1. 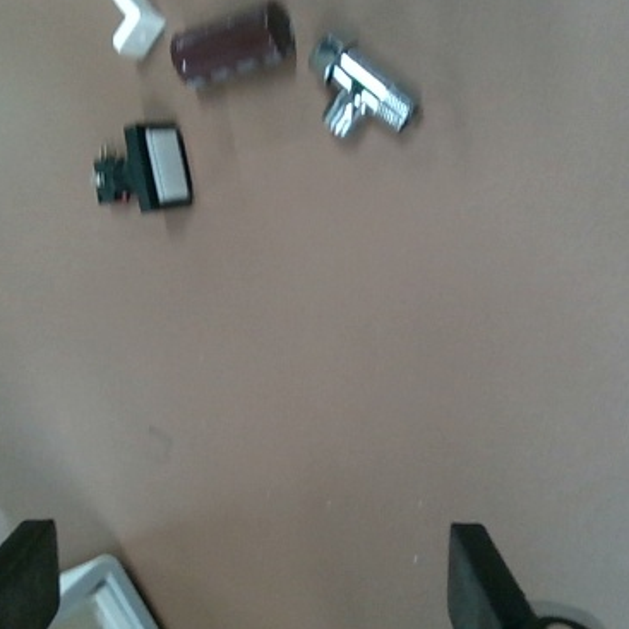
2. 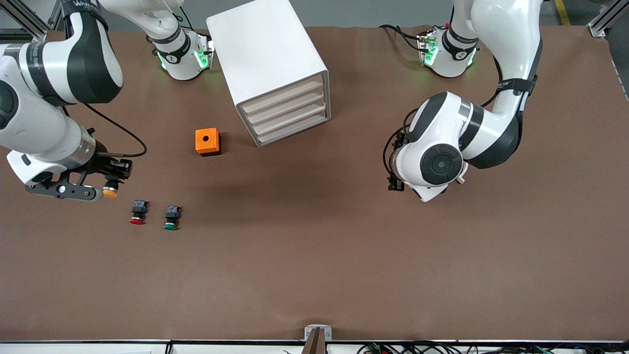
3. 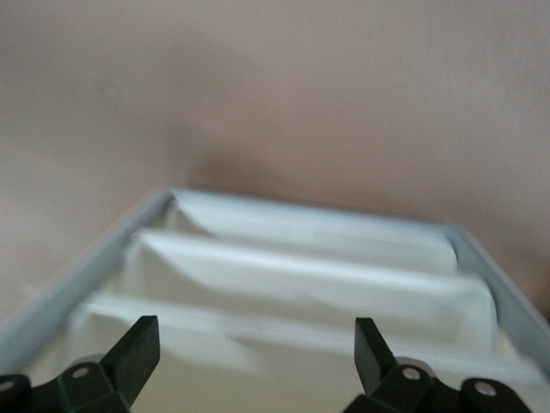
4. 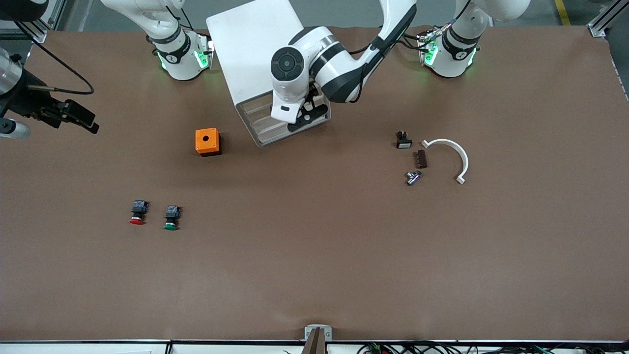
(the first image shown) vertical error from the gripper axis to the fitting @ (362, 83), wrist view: Up 15.8 cm.
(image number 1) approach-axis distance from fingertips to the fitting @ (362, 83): 17.6 cm.
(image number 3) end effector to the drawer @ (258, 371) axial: 1.8 cm.
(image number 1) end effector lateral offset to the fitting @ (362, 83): Right 4.3 cm.
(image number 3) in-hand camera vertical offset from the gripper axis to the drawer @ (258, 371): Down 2.9 cm.
